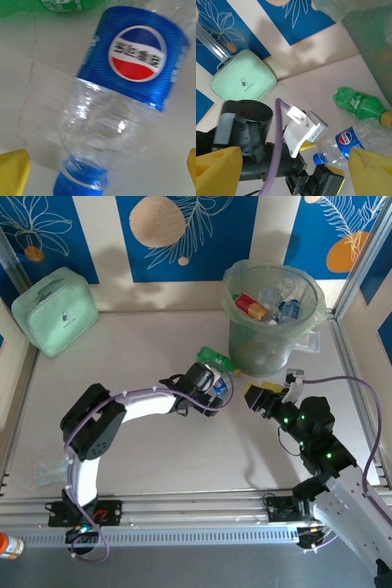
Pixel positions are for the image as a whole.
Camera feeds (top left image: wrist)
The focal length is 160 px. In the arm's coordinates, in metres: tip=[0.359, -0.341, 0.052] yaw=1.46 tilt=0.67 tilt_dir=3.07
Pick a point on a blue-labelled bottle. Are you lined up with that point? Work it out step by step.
Blue-labelled bottle: at (133, 57)
Going straight down, the gripper lands at: (108, 157)
Error right in the image ≈ 0.014 m
Error up in the image ≈ 0.048 m
Image right, in the arm's axes = (cos(yaw), sin(yaw)) = (cos(1.46), sin(1.46)) = (0.111, 0.994)
Image up, in the arm's axes = (-sin(yaw), cos(yaw)) = (-0.994, 0.111)
Move = error right × image right + error up × image up = 0.014 × (0.111, 0.994) + 0.048 × (-0.994, 0.111) = (-0.046, 0.019) m
Goal = tip + move = (0.359, -0.341) + (-0.046, 0.019) = (0.313, -0.322) m
Length of the move = √((-0.046)² + 0.019²) = 0.050 m
Lined up (within 0.02 m)? 0.050 ≥ 0.02, so no
